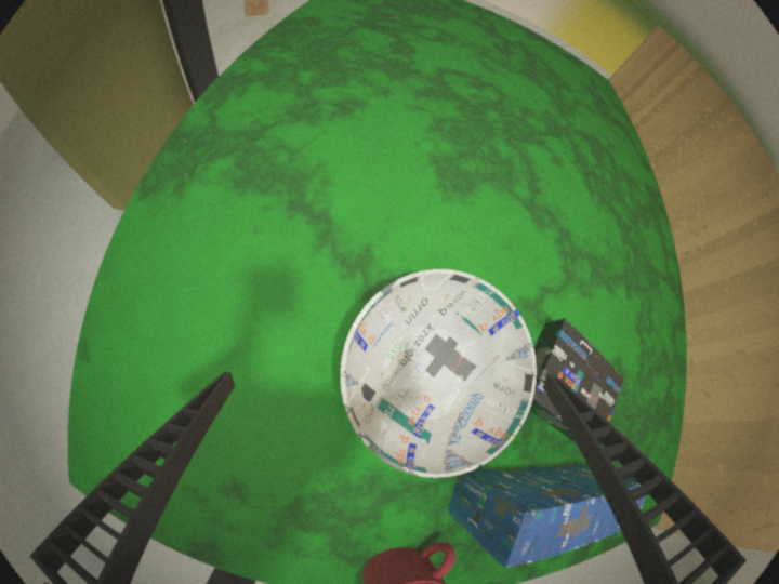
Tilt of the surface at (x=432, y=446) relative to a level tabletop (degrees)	50
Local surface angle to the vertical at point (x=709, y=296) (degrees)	0
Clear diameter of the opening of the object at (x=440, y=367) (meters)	0.16
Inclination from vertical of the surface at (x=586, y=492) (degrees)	0
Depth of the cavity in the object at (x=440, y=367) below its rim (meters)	0.05
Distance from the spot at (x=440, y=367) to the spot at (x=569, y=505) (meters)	0.17
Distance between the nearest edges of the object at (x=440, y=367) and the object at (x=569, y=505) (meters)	0.02
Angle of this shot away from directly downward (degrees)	19
